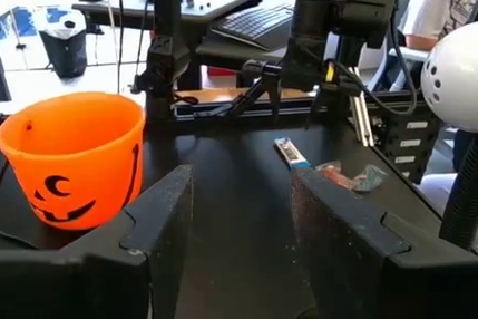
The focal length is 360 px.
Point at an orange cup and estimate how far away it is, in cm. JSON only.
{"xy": [68, 141], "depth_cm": 53.4}
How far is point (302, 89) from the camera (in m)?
0.523
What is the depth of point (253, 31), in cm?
96.1
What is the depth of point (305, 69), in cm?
51.7
